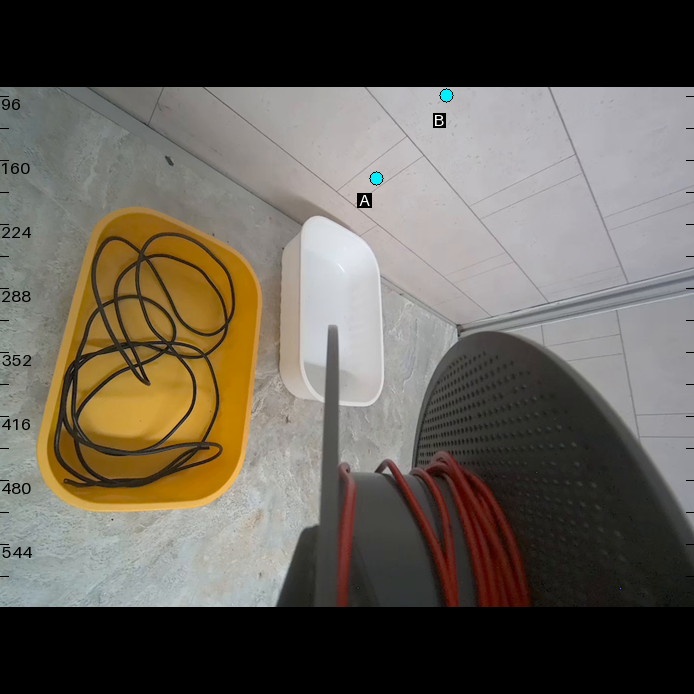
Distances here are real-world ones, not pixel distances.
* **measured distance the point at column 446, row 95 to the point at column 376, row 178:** 12.7 cm.
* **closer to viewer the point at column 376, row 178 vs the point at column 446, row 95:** The point at column 446, row 95.
